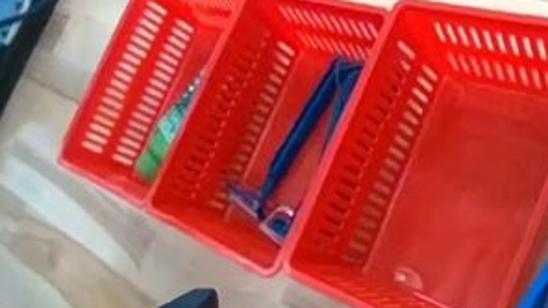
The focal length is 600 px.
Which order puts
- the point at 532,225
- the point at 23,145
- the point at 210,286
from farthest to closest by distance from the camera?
the point at 23,145, the point at 210,286, the point at 532,225

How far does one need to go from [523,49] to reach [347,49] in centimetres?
12.5

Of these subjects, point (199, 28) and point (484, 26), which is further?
point (199, 28)

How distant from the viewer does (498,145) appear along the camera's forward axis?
31.0cm

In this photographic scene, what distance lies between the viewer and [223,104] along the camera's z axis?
15.73 inches

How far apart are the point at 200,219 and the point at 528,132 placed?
199mm

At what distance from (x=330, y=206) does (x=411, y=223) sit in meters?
0.049

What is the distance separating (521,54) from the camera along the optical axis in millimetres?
285

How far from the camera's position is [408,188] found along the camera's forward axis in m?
0.335

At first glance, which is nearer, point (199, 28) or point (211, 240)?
point (211, 240)

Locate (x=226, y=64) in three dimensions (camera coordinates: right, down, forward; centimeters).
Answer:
(-2.7, -5.5, 39.4)

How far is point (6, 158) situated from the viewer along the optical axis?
0.617m

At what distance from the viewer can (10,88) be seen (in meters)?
0.653

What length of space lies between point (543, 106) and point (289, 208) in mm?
162

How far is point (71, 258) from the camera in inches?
19.90

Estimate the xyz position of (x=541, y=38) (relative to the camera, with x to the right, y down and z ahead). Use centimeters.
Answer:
(12.2, -5.4, 26.6)

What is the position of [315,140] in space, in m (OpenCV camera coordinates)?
(0.028, -0.008, 0.387)

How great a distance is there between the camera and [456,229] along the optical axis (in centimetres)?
30.9

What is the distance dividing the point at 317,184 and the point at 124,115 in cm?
22.9

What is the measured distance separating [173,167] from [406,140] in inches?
5.71

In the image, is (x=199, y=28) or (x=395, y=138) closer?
(x=395, y=138)

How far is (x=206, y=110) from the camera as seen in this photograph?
393 millimetres

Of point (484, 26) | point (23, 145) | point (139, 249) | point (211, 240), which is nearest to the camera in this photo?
point (484, 26)
